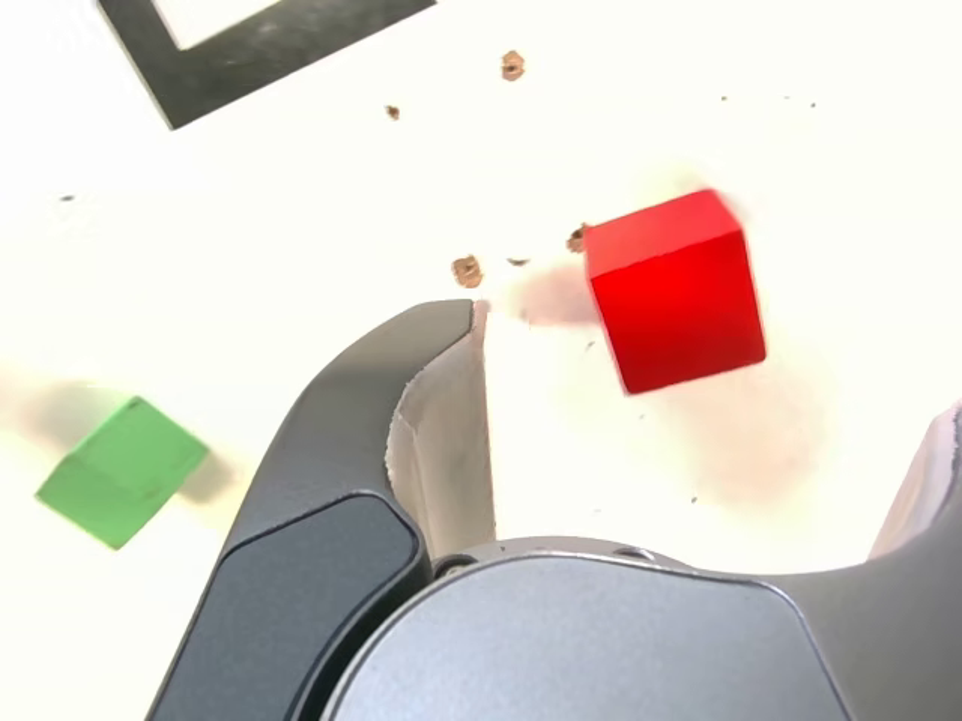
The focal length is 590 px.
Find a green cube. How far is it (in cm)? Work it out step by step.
Position in the image: (131, 464)
Opposite edges: (83, 440), (160, 505)
Apparent span = √((160 − 83)² + (505 − 440)²) = 101 px
True span ≈ 3.9 cm
Distance = focal length × true span ÷ apparent span = 590 × 3.9 ÷ 101 = 22.8 cm
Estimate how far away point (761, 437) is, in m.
0.221
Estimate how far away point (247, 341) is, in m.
0.231
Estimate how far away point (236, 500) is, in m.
0.279
